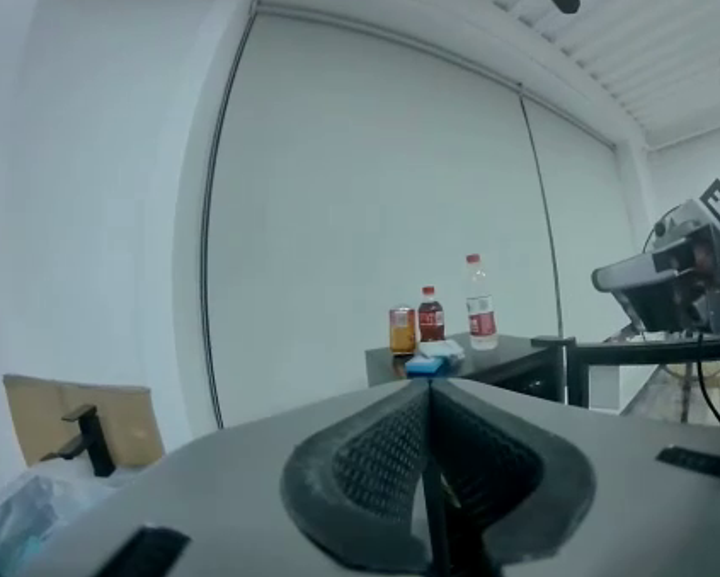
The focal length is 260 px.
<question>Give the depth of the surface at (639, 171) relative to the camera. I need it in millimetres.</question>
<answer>Around 1495 millimetres.</answer>
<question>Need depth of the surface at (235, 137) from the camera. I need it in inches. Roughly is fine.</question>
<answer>Around 35 inches.</answer>
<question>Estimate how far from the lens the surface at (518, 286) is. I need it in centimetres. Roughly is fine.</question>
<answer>Around 117 centimetres.</answer>
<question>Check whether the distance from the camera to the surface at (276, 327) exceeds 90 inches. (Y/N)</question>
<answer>N.</answer>
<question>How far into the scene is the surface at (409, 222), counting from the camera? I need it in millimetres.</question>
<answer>Around 1040 millimetres.</answer>
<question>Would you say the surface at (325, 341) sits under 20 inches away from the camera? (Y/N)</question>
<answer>N.</answer>
